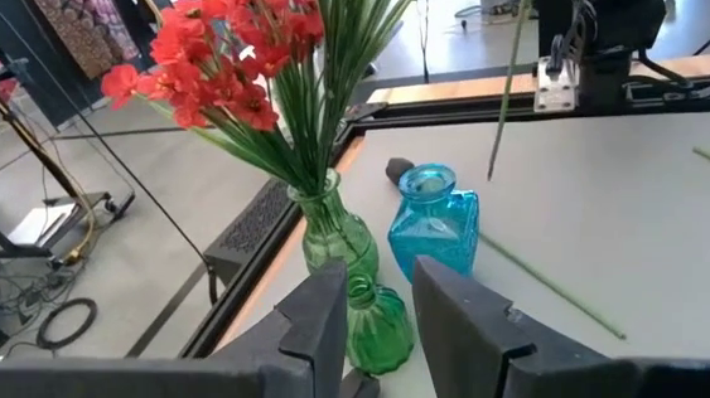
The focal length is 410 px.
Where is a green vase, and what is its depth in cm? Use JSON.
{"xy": [380, 328], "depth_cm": 33.2}
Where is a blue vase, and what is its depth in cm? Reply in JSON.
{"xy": [435, 224], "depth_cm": 33.6}
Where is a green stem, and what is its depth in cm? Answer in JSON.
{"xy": [492, 243], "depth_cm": 43.2}
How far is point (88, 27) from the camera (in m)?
4.167
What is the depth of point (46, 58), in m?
3.833
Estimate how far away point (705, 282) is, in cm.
33.3
